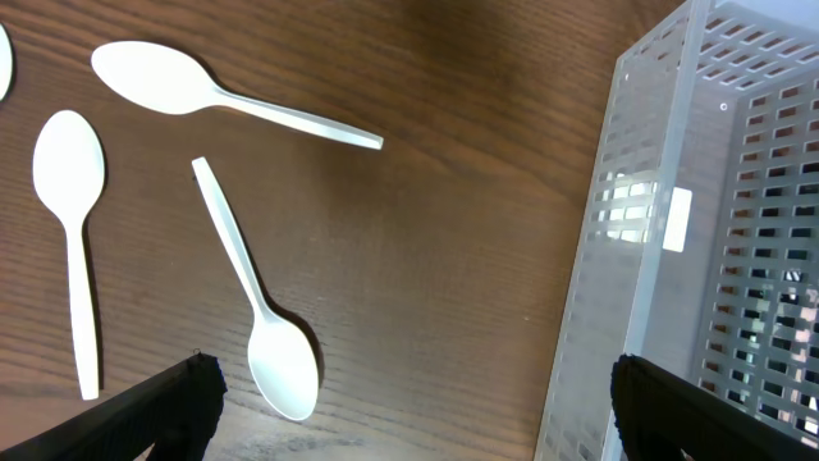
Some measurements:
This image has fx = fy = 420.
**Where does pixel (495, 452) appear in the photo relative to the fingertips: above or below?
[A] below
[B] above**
[A] below

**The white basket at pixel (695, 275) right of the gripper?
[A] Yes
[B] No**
[A] Yes

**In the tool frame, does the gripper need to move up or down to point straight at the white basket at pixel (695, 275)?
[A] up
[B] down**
[B] down

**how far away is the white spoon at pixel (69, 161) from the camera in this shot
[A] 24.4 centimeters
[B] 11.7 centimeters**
[A] 24.4 centimeters

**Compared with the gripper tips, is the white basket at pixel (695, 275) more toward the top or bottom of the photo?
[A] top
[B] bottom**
[A] top

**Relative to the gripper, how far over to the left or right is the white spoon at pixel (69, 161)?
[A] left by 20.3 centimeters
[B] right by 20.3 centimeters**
[A] left by 20.3 centimeters

